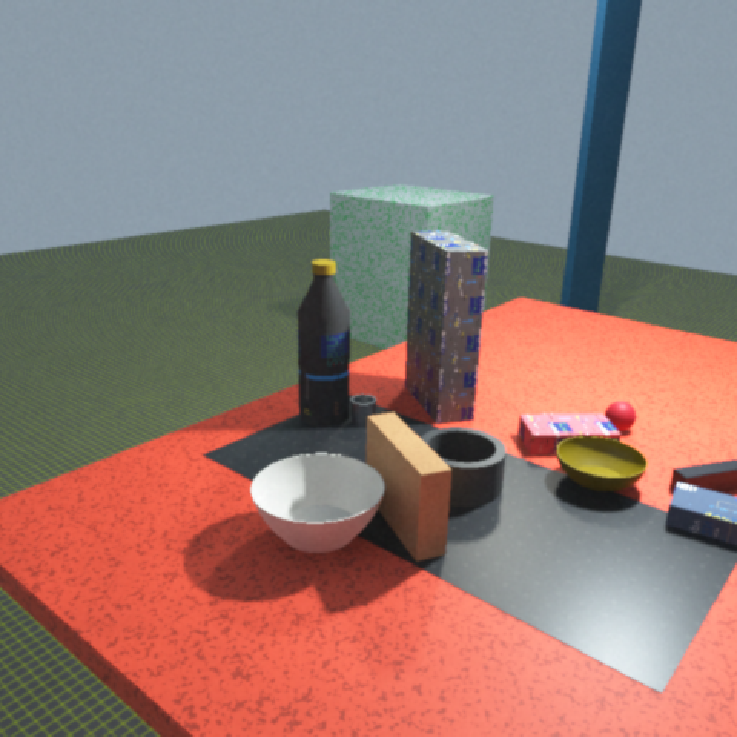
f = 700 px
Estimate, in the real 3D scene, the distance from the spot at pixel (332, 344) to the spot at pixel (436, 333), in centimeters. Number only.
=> 13.8
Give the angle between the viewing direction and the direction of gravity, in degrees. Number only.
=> 69
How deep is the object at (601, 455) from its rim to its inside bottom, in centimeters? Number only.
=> 2.9
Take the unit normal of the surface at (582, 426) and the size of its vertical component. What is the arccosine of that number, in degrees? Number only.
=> 1
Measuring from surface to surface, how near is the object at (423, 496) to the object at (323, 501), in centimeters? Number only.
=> 0.6
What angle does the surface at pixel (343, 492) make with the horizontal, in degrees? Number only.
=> 57
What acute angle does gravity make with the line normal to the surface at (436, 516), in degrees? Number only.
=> 90
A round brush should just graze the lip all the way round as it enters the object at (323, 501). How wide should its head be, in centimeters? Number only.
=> 12.7
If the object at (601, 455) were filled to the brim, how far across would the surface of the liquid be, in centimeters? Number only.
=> 9.8
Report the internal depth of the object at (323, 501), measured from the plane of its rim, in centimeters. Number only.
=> 4.7
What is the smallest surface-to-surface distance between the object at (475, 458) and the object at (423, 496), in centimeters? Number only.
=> 2.8
